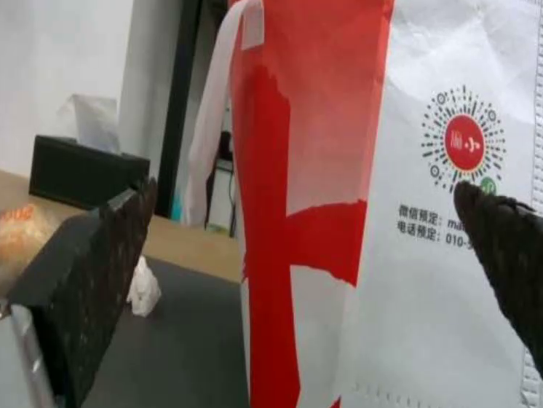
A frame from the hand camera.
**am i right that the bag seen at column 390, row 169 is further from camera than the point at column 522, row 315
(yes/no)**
yes

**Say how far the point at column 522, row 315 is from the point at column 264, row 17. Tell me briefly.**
roughly 19.1 centimeters

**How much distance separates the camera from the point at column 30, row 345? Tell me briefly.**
6.7 centimeters from the camera.

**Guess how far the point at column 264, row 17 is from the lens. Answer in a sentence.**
I'd say 22.9 centimeters.

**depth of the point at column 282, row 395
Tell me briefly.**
Looks like 20.0 centimeters.

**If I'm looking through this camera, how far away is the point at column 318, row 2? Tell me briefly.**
Roughly 20.3 centimeters from the viewpoint.

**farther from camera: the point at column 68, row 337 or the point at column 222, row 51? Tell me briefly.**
Farther: the point at column 222, row 51

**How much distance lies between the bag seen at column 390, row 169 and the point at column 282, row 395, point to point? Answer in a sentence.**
They're about 11.0 centimeters apart.

